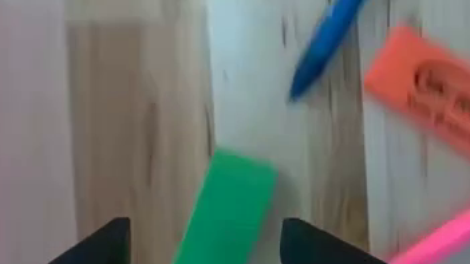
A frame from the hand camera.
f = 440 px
Which word, right or left, makes 'the orange eraser at x=426, y=82 is not to the ___ of the gripper' false from the camera's view?
right
Right or left: which direction should I push the orange eraser at x=426, y=82 to widen its gap from the photo's centre line?
right
